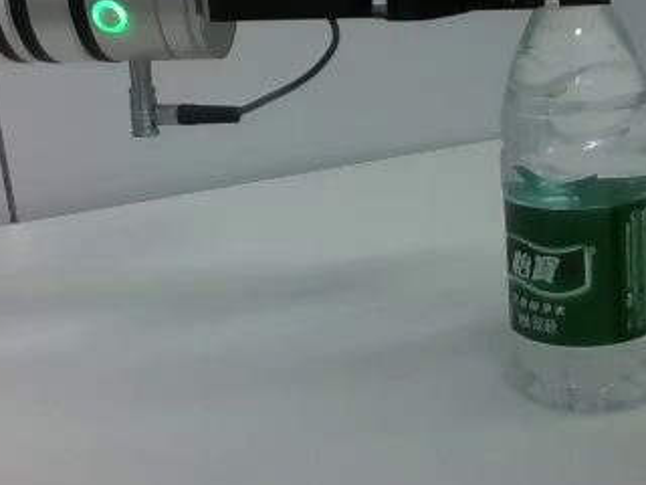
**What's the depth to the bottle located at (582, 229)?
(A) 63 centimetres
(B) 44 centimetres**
B

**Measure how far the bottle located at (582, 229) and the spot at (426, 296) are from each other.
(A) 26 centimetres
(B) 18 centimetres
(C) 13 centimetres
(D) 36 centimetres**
B

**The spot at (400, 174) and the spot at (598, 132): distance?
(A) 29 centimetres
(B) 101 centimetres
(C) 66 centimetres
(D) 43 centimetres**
D

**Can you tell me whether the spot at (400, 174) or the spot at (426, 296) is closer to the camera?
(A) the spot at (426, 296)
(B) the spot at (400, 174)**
A

